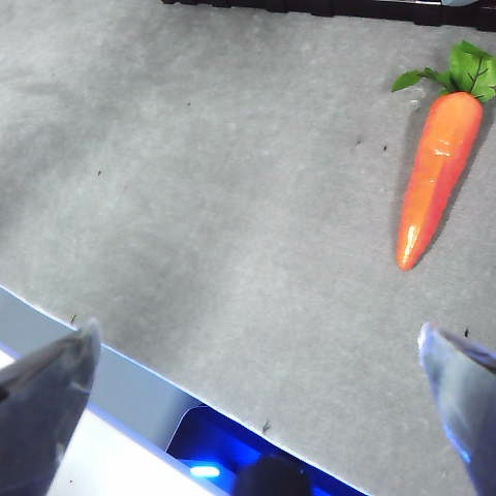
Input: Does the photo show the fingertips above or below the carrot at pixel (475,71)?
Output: below
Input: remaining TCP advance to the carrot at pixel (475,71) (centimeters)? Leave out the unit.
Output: 27.3
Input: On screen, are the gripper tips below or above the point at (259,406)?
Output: above
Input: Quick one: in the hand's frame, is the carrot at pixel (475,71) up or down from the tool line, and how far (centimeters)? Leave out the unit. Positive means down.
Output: -6.8
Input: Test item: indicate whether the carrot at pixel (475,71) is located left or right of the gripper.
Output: right
